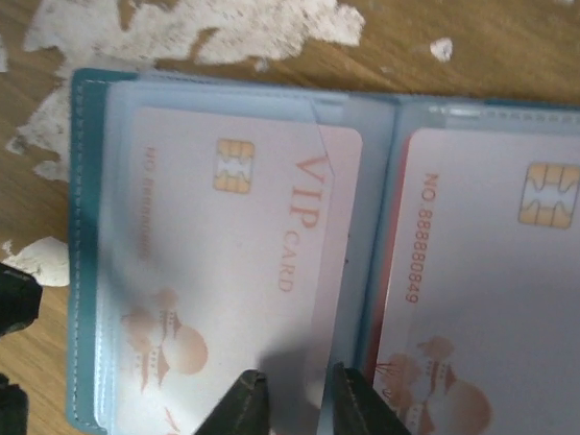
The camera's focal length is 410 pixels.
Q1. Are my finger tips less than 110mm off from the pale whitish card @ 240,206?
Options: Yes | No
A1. Yes

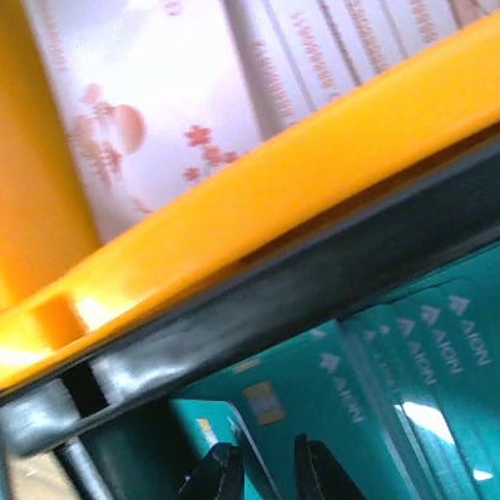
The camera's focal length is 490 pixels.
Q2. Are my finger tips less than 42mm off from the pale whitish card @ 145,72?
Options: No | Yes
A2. No

